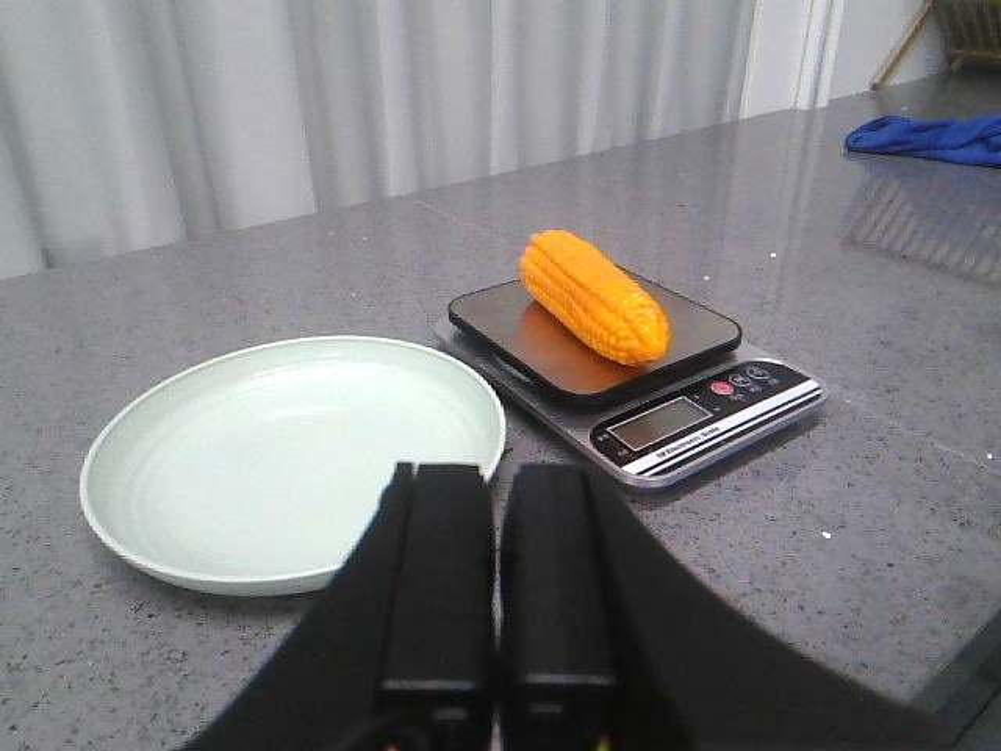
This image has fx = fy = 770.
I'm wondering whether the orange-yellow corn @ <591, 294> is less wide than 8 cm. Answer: Yep.
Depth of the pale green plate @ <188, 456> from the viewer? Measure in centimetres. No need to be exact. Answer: Approx. 40 cm.
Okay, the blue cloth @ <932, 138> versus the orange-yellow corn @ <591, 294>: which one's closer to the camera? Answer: The orange-yellow corn.
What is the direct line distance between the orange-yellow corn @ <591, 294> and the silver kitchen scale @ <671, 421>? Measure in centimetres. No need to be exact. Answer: Approx. 8 cm.
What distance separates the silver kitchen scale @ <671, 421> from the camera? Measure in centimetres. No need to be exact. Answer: Approx. 40 cm.
